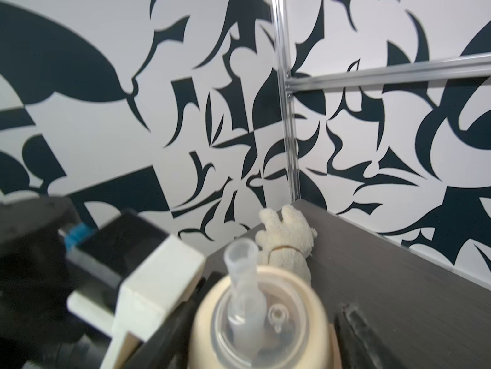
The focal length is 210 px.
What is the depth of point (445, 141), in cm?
45.0
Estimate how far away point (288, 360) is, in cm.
7.3
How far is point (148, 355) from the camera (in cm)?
6.4
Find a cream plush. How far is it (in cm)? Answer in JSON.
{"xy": [285, 241], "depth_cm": 52.2}
